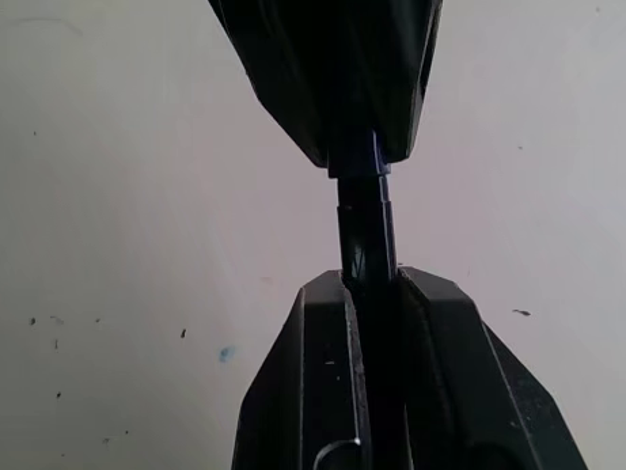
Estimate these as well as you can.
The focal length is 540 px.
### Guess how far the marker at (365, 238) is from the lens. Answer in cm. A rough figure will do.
It's about 9 centimetres away.

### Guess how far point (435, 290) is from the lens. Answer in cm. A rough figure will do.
It's about 8 centimetres away.

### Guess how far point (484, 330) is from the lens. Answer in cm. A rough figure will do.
It's about 7 centimetres away.

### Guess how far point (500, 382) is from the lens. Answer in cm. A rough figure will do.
It's about 6 centimetres away.

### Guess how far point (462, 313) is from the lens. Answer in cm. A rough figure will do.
It's about 7 centimetres away.

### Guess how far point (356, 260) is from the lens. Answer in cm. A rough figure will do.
It's about 9 centimetres away.

